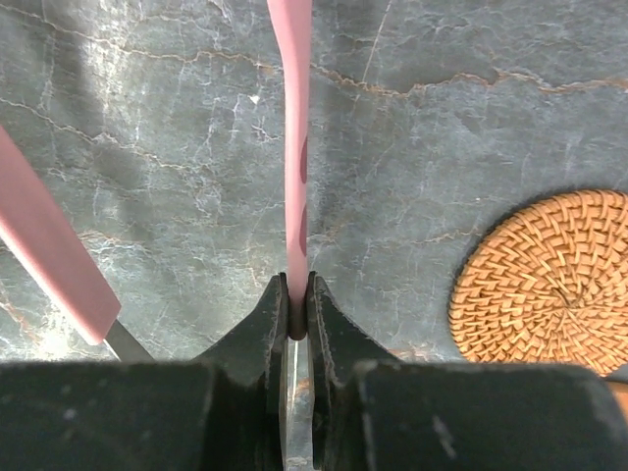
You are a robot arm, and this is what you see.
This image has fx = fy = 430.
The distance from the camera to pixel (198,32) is 13.5 cm.
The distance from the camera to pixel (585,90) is 15.1 cm.
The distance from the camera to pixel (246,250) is 16.8 cm.
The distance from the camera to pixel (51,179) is 15.2 cm.
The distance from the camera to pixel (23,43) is 13.3 cm.
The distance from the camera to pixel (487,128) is 15.4 cm.
